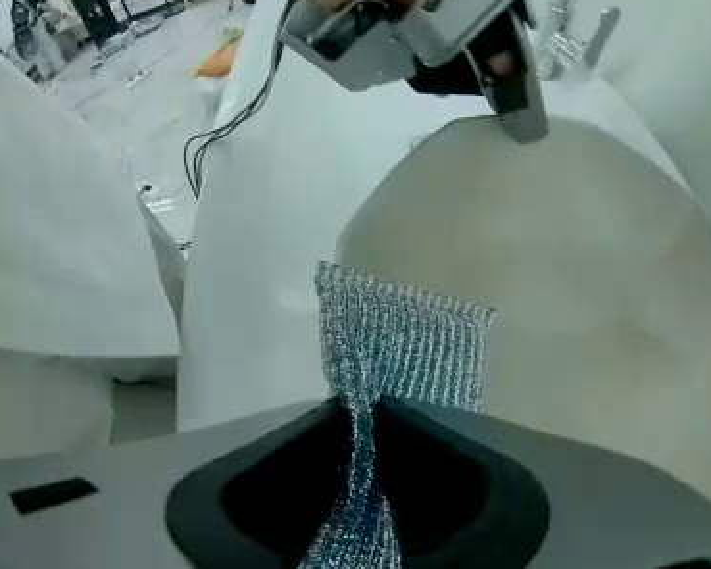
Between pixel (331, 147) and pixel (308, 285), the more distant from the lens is pixel (331, 147).
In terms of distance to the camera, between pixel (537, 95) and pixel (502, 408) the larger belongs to pixel (502, 408).
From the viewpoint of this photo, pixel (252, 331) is 232 mm away.
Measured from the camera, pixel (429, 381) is 115 mm away.
